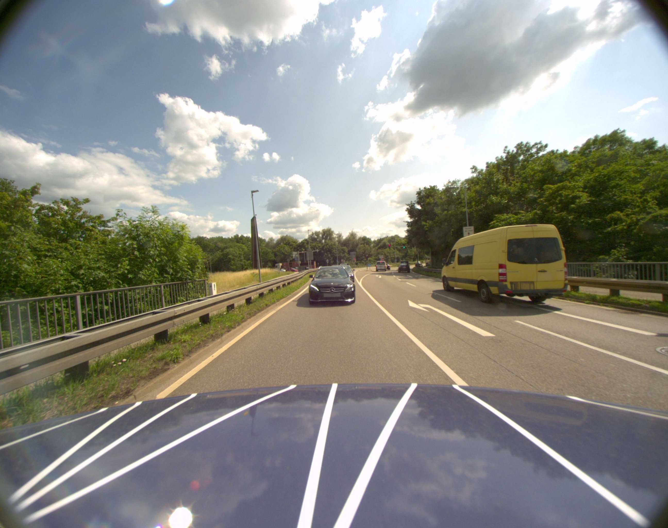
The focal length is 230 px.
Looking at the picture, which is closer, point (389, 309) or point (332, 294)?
point (389, 309)

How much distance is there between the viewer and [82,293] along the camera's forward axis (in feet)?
22.9

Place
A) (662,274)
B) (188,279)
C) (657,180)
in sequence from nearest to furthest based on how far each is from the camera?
(188,279) < (662,274) < (657,180)

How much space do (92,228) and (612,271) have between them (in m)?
25.1

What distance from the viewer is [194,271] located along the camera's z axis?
9648mm

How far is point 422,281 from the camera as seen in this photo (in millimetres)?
20168

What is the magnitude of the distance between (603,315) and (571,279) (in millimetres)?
1664

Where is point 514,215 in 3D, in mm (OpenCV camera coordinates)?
(14761, -4170, 19297)

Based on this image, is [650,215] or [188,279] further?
[650,215]

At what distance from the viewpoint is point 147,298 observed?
819cm

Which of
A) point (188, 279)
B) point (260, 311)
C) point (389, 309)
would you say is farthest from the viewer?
point (188, 279)

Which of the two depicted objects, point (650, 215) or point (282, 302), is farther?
point (650, 215)

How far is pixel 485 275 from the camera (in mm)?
8262

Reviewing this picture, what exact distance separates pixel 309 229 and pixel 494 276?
1602 inches

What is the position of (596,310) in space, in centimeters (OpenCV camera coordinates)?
(831, 138, 746)

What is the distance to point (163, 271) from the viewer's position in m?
8.58

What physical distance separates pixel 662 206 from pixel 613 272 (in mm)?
5549

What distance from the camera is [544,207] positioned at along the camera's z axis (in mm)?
15446

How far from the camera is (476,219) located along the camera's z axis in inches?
971

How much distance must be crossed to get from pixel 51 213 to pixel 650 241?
25851 millimetres

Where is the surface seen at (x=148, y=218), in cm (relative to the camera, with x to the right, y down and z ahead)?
(-679, -174, 851)

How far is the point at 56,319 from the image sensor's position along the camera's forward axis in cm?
601

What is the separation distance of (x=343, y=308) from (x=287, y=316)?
2271mm
